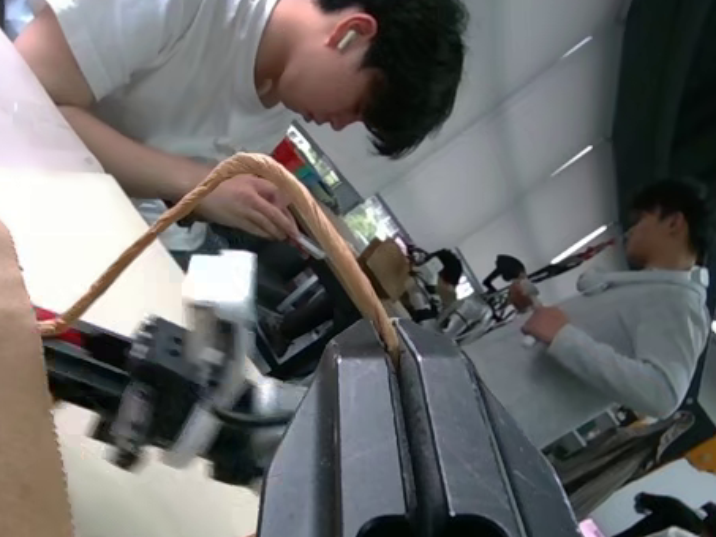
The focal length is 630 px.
1. Checking: how far is the surface at (653, 343) from my camera right now?
~133.5cm
2. Camera distance of the surface at (313, 422)?
~7.0cm
3. Does the surface at (192, 387) appear closer to the camera than the surface at (291, 431) in this picture? Reply YES or NO.
NO
